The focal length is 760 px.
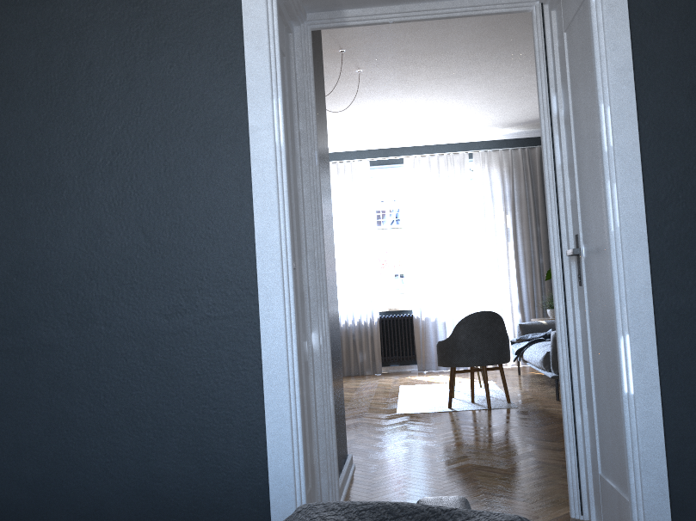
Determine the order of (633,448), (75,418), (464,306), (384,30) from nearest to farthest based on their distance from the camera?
(633,448), (75,418), (384,30), (464,306)

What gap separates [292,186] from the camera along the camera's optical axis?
3.12 metres

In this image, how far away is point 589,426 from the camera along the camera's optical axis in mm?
3063

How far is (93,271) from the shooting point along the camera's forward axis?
2.41 m

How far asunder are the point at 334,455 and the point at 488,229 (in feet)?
22.3

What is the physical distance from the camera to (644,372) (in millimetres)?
2226

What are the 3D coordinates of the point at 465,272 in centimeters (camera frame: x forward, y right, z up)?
(973, 151, -15)

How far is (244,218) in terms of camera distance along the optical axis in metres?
2.38

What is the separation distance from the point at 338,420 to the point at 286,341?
71.6 inches

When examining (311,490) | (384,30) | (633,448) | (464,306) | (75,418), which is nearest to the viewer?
(633,448)

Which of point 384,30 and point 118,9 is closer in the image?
point 118,9

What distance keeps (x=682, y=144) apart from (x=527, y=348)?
571cm

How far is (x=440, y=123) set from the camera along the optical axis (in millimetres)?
9039

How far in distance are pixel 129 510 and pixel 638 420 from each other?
1.56 metres

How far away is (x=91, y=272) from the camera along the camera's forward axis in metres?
2.41

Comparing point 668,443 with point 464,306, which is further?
point 464,306

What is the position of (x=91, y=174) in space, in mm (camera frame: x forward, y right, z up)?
(2424, -809, 270)

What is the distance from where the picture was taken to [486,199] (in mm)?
9715

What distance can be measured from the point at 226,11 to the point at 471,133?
7.63m

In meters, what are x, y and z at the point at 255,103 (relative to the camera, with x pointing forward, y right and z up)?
(2.36, -0.28, 0.49)

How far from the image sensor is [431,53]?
6.42 meters

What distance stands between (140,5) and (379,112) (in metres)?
6.03

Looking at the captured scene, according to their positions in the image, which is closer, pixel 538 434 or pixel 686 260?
pixel 686 260
